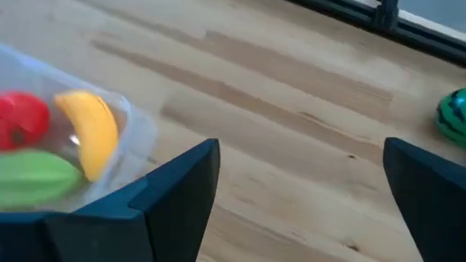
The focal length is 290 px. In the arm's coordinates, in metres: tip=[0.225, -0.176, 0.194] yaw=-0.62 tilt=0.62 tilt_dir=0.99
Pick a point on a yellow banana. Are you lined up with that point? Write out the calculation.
Yellow banana: pixel (82, 105)
Going straight down, the gripper lands at: (292, 168)
Offset right in the picture ≈ -0.214 m
Offset up in the picture ≈ 0.061 m
Picture right, in the arm's axes = (cos(yaw), sin(yaw)) = (cos(-0.62), sin(-0.62)) = (0.814, -0.581)
Picture up, in the arm's axes = (-sin(yaw), cos(yaw)) = (0.581, 0.814)
Move = offset right × picture right + offset up × picture up = -0.214 × (0.814, -0.581) + 0.061 × (0.581, 0.814) = (-0.139, 0.174) m
Goal = tip + move = (0.225, -0.176) + (-0.139, 0.174) = (0.086, -0.002) m
Distance to move = √((-0.139)² + 0.174²) = 0.223 m
Lined up (within 0.02 m)? 0.223 ≥ 0.02, so no
